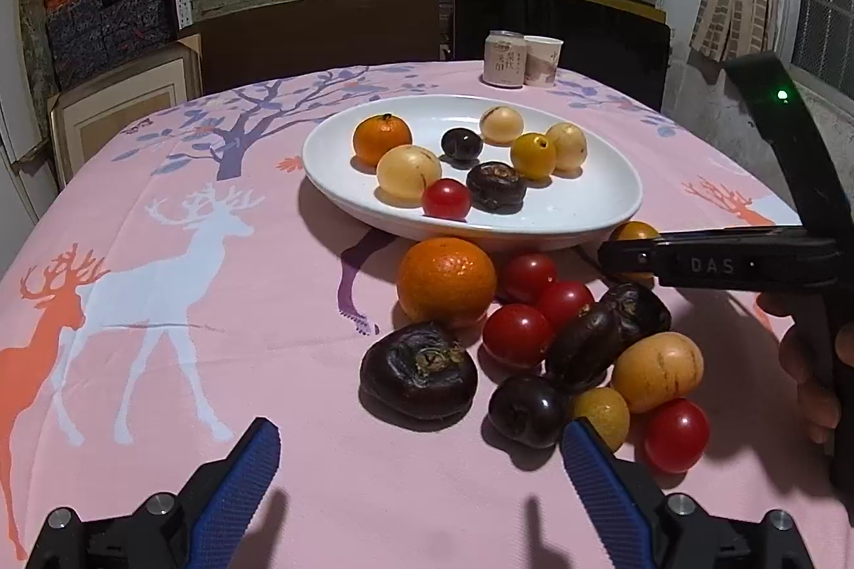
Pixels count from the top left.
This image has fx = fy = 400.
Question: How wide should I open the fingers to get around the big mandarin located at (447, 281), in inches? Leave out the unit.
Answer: 1.8

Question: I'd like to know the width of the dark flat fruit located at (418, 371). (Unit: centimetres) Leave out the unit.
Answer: 4.7

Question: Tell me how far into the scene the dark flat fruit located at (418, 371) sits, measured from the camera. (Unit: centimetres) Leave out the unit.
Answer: 15.6

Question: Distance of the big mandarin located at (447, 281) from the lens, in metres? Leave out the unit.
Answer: 0.170

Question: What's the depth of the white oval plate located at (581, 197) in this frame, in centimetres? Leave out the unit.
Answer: 27.9

